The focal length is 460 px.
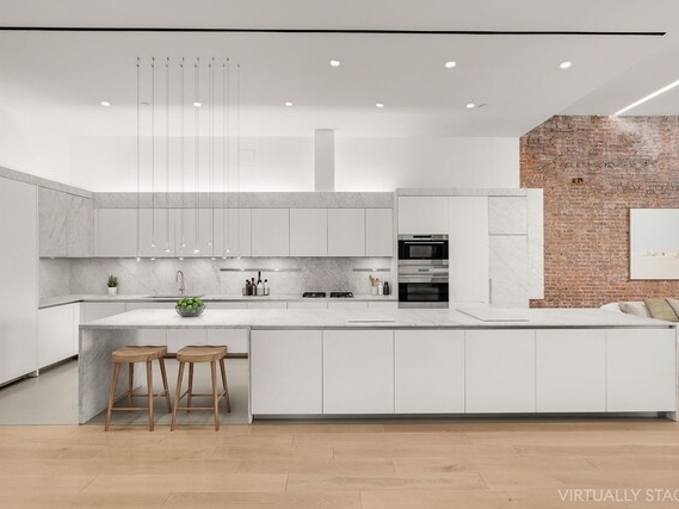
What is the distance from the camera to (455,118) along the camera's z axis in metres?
6.19

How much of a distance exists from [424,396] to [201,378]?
112 inches

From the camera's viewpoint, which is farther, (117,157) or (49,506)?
(117,157)

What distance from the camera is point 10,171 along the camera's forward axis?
16.2ft

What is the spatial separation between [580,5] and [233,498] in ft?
13.4

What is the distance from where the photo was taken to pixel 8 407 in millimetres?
4308

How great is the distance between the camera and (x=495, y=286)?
6652mm

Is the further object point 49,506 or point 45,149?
point 45,149

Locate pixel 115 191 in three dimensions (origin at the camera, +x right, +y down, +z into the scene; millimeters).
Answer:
(-3425, -966, 7009)

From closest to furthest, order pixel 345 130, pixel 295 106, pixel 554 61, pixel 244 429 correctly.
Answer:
1. pixel 244 429
2. pixel 554 61
3. pixel 295 106
4. pixel 345 130

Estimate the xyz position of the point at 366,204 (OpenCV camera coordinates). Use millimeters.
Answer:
(395, -723, 6635)

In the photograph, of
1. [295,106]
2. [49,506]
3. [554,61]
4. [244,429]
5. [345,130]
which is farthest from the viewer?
[345,130]

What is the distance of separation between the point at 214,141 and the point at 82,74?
7.86ft

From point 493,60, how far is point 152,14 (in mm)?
3003

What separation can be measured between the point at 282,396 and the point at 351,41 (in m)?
3.07

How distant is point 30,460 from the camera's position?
3123 millimetres

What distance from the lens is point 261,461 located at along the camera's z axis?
311 cm

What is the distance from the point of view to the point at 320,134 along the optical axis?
6.69m

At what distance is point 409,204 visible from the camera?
6.46 m

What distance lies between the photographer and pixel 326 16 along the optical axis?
357 cm

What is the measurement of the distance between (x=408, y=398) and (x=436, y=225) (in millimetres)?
3205

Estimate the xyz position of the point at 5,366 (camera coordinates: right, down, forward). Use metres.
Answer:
(-3.53, 1.18, 4.84)
